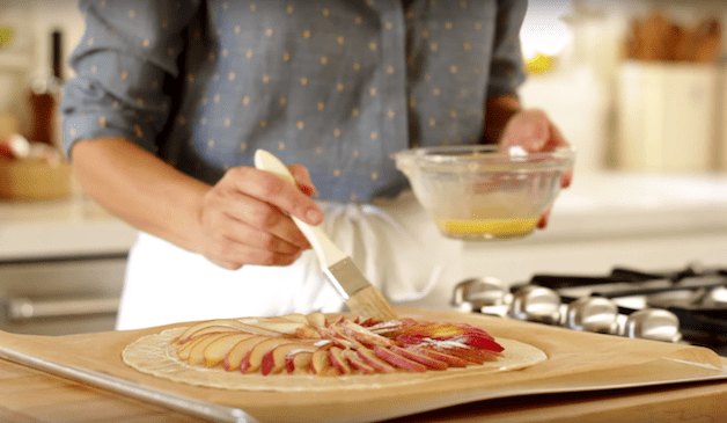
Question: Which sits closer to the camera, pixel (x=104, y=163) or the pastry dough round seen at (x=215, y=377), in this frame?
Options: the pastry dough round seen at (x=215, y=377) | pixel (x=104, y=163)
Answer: the pastry dough round seen at (x=215, y=377)

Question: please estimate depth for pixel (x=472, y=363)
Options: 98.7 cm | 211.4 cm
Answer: 98.7 cm

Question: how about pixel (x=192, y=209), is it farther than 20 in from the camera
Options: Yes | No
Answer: Yes

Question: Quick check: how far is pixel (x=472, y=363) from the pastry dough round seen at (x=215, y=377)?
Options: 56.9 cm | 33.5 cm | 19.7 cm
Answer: 19.7 cm

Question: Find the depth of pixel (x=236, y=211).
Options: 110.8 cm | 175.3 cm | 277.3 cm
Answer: 110.8 cm

